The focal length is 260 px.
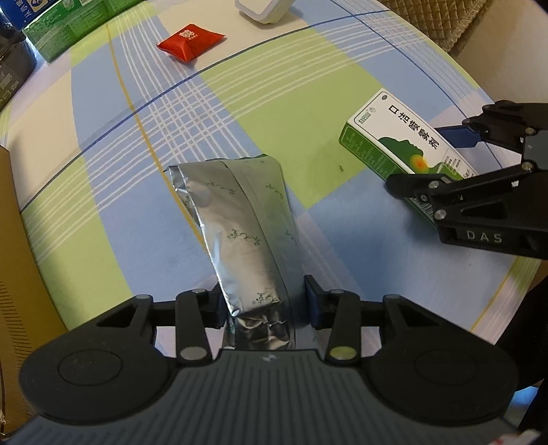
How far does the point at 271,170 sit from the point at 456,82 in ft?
0.88

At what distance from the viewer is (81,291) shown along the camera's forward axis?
16.4 cm

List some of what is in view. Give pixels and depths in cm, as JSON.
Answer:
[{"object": "silver foil pouch", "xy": [240, 222], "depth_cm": 10.8}]

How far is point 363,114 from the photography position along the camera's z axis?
0.538 feet

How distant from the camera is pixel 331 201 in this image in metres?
0.18

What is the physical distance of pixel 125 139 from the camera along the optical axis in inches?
7.77

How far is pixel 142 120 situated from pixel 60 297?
180mm

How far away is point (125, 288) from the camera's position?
166mm

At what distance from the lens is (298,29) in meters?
0.23

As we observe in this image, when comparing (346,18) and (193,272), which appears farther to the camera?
(346,18)

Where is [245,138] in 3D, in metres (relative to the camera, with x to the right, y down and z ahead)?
(-0.018, -0.062, 0.194)

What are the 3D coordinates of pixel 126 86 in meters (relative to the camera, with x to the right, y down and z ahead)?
(-0.150, -0.139, 0.213)

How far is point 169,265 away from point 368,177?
0.16m

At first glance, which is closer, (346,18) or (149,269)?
(149,269)

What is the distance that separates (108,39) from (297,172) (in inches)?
13.07

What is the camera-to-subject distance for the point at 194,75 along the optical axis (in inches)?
8.40

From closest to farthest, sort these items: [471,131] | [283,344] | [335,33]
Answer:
[283,344], [471,131], [335,33]

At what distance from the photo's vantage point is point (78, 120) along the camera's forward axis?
20.5 centimetres
